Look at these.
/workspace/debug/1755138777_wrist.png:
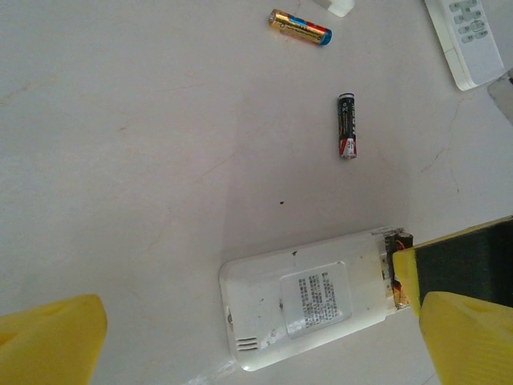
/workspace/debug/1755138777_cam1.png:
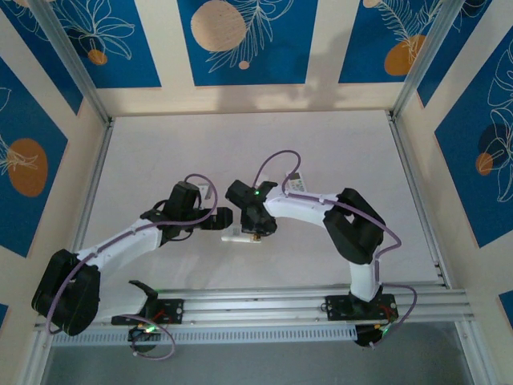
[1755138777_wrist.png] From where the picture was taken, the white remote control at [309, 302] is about 16.4 centimetres away.
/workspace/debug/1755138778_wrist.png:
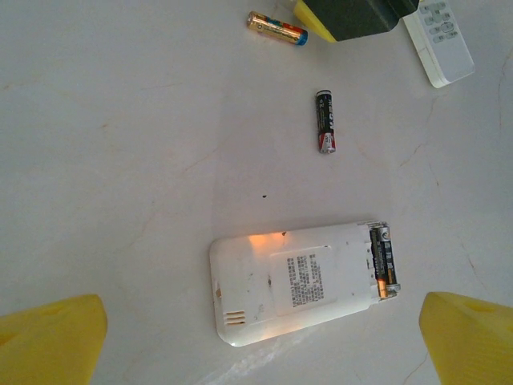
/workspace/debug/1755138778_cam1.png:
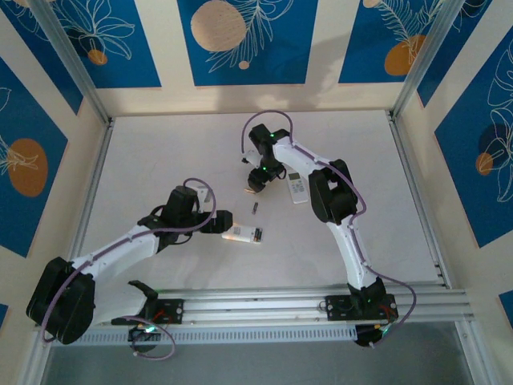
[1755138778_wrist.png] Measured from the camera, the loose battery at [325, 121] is 21.0 centimetres away.
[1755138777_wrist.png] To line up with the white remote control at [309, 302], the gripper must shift right.
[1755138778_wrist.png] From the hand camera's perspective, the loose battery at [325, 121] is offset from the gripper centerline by 2.3 centimetres up.
